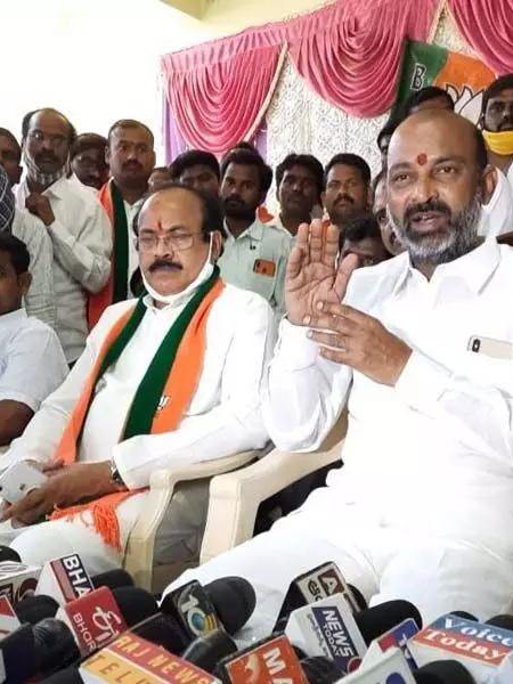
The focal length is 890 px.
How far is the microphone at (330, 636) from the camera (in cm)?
98.4
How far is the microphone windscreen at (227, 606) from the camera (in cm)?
123.8
